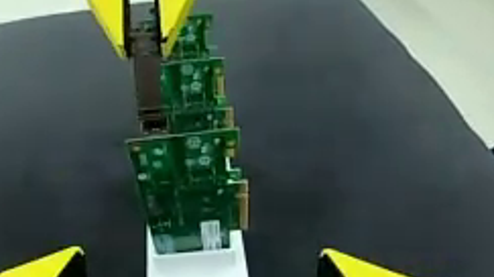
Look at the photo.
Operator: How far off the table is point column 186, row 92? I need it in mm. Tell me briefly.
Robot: Point column 186, row 92 is 127 millimetres above the table.
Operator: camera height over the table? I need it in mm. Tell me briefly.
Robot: The camera is 310 millimetres above the table.
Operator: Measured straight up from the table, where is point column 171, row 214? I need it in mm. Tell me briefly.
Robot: Measured up from the table, point column 171, row 214 is at 84 millimetres.
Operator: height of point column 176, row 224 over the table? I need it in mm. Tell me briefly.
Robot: Relative to the table, the height of point column 176, row 224 is 72 millimetres.
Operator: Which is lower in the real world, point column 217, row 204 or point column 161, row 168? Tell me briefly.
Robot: The one that's lower is point column 217, row 204.
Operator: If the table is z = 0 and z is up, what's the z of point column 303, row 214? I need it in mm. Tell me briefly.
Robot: Measured up from the table, point column 303, row 214 is at 0 millimetres.
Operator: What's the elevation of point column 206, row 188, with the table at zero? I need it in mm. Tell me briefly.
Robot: Measured up from the table, point column 206, row 188 is at 106 millimetres.
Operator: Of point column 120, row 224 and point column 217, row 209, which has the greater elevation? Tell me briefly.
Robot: The one that's higher is point column 217, row 209.
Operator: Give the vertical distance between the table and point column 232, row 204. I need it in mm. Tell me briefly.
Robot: Relative to the table, the height of point column 232, row 204 is 87 millimetres.
